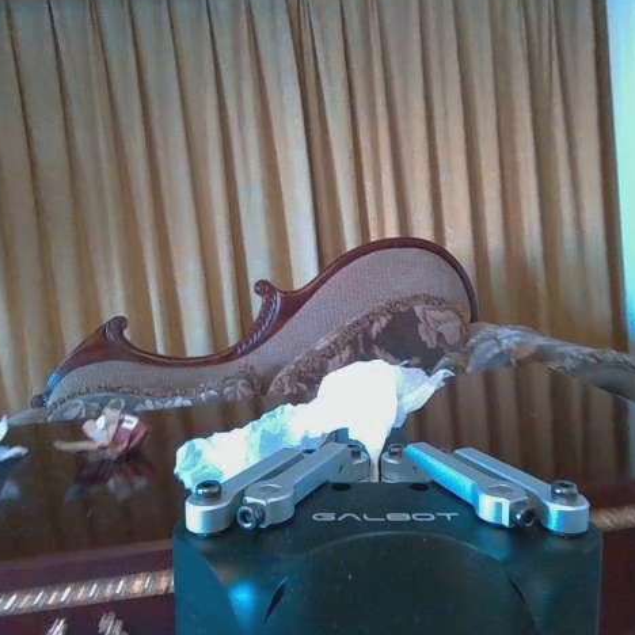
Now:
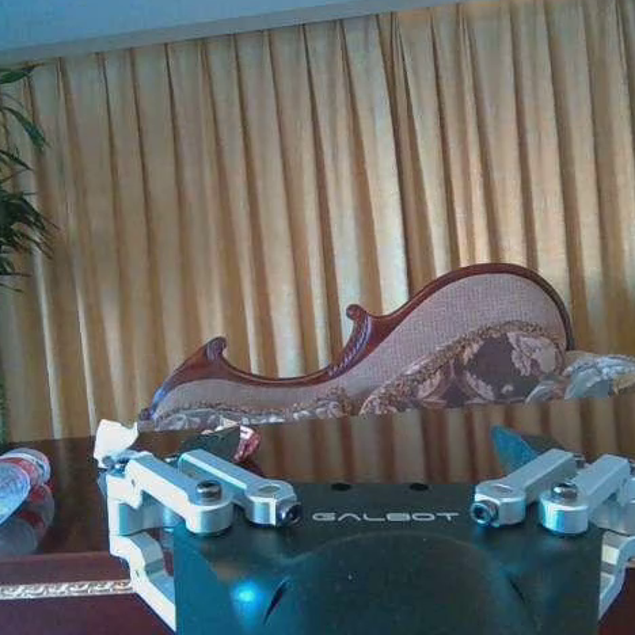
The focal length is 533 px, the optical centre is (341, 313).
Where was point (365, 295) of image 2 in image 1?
[275, 269]
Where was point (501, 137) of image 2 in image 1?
[409, 111]
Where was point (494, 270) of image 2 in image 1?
[403, 244]
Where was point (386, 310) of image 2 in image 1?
[295, 284]
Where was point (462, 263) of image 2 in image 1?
[371, 238]
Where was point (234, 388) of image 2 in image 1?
[137, 370]
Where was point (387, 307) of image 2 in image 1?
[297, 282]
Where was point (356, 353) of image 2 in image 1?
[265, 330]
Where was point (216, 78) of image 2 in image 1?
[108, 34]
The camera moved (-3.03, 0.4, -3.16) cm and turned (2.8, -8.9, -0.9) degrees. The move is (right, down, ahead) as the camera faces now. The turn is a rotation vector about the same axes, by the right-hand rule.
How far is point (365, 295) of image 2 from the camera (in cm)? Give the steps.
Same point in image 1: (275, 269)
Lens distortion: small
Without the rotation = (275, 269) rotated by (-2.8, 8.9, 0.9) degrees = (359, 295)
Shift in x = 359 - 365 = -6 px, too small to triangulate
Depth ≈ 259.3 cm
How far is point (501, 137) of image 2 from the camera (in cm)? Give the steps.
Same point in image 1: (409, 111)
Lens distortion: small
Without the rotation = (409, 111) rotated by (-2.8, 8.9, 0.9) degrees = (497, 136)
Shift in x = 497 - 501 = -4 px, too small to triangulate
Depth ≈ 257.2 cm
